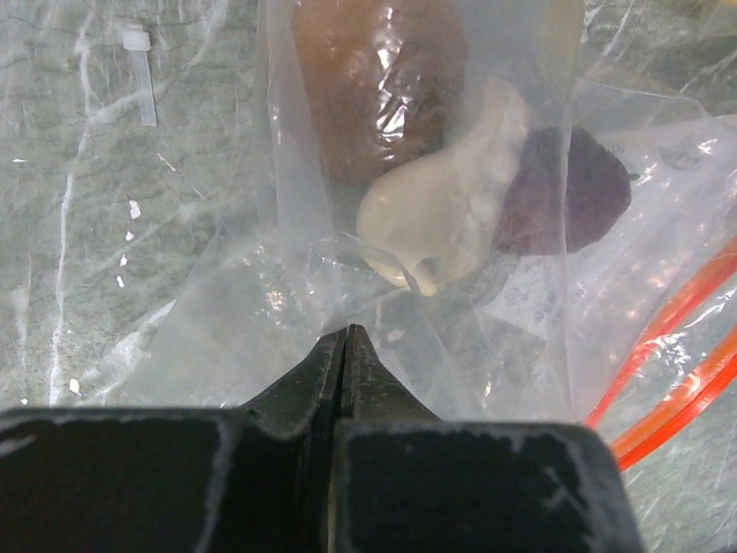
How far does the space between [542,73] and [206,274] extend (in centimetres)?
17.1

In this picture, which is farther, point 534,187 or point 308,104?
point 534,187

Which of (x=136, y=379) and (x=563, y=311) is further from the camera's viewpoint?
(x=563, y=311)

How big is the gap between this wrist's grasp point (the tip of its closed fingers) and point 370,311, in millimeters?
67

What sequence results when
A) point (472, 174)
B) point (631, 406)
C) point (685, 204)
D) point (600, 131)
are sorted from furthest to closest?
point (631, 406)
point (685, 204)
point (600, 131)
point (472, 174)

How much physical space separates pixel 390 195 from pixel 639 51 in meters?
0.14

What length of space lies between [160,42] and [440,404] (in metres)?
0.21

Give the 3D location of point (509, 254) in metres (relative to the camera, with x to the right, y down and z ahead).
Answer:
(0.070, -0.013, 0.222)

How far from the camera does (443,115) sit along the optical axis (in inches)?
7.20

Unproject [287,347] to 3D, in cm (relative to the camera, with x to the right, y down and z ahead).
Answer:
(-3.8, 3.2, 21.3)

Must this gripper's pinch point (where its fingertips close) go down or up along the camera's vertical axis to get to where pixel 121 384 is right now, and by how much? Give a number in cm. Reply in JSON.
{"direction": "down", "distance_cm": 2.7}

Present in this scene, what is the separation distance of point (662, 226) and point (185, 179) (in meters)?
0.25

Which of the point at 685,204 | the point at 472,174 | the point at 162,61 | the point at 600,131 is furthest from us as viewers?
the point at 685,204

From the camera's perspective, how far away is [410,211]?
18.6 centimetres

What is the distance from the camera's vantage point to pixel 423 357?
23.5 centimetres

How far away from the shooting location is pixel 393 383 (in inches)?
3.73

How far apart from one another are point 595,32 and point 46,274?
254 millimetres

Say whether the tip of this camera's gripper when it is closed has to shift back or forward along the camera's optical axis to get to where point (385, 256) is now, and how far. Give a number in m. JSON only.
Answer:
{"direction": "forward", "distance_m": 0.049}

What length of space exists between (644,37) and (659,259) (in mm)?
119

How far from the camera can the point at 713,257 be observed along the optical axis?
0.27 metres

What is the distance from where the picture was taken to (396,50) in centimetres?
17.1

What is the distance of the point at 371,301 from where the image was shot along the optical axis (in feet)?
0.70

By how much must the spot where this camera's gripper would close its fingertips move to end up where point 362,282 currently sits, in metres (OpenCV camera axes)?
(-0.004, -0.017, 0.060)

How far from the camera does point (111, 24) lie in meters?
0.15

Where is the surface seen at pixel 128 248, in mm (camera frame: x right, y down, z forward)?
(-95, -12, 178)

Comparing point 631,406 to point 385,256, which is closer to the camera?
point 385,256

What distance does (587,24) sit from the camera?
0.20m
